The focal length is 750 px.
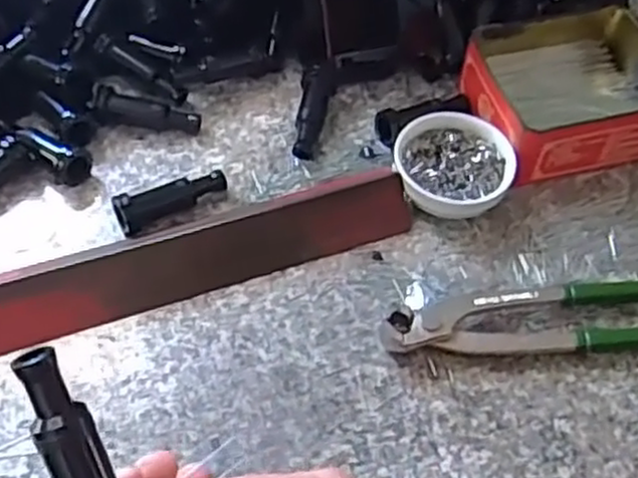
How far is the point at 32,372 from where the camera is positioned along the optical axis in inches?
9.17

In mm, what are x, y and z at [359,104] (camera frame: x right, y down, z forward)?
(28, -93, 516)

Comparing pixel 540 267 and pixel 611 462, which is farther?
pixel 540 267

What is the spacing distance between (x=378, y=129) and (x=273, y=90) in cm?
8.0

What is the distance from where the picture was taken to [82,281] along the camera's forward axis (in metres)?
0.42

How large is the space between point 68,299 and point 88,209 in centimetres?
7.9

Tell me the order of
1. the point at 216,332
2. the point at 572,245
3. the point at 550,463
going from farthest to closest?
1. the point at 572,245
2. the point at 216,332
3. the point at 550,463

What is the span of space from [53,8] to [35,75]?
4.9cm

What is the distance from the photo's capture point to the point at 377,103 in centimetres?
51.6

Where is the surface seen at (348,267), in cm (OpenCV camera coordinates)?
(1.7, 1.7, 43.7)

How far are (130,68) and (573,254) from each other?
1.026 feet

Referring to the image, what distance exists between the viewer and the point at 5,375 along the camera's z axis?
38.9 cm

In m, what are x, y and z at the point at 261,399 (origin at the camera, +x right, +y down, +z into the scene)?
(-0.029, 0.082, 0.386)

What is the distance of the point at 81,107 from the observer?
0.49m

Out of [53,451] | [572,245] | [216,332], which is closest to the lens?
[53,451]

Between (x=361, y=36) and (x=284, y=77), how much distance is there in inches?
6.27

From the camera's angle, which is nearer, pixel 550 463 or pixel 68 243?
pixel 550 463

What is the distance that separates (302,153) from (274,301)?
0.350ft

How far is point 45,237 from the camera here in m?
0.45

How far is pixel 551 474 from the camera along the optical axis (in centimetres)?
36.8

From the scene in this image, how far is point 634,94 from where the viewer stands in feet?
1.66

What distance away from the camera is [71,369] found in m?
0.39

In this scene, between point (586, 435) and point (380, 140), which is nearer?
point (586, 435)
